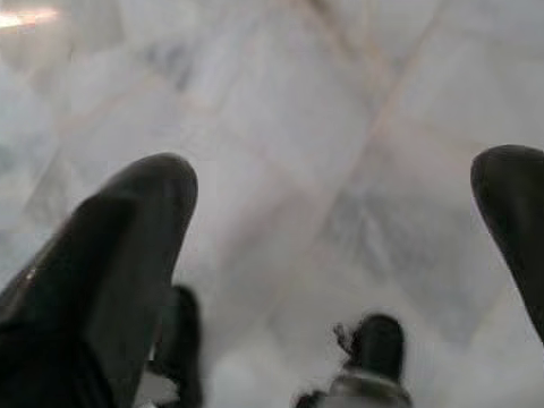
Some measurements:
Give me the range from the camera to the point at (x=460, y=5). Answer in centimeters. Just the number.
62.7
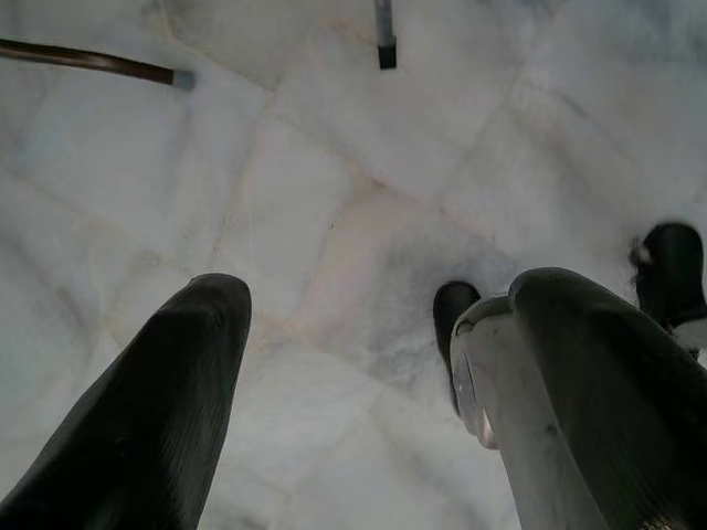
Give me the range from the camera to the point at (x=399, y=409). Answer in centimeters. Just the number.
64.2
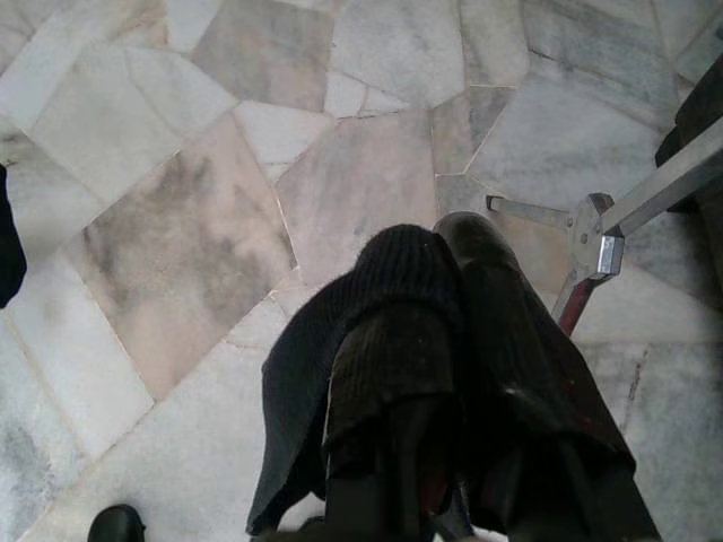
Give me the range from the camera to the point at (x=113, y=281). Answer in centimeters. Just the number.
72.1
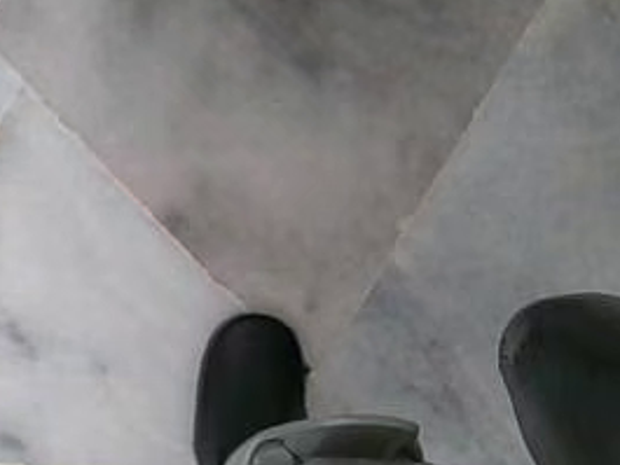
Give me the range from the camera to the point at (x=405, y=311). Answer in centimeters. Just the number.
63.4
